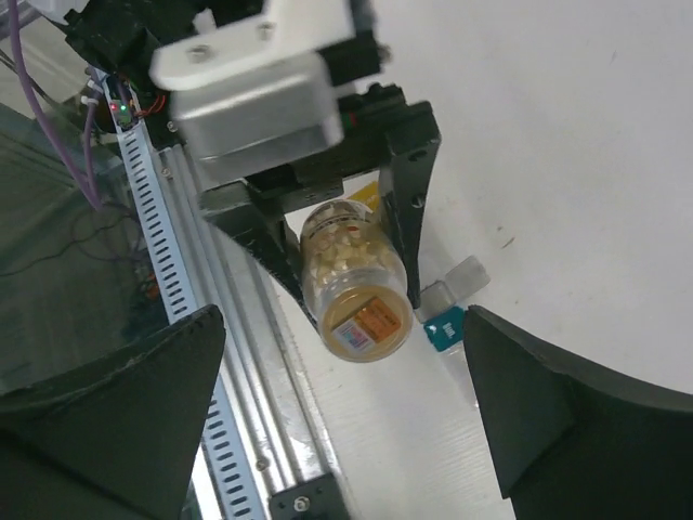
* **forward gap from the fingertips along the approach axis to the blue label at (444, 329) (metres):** 0.11
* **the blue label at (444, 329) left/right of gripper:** right
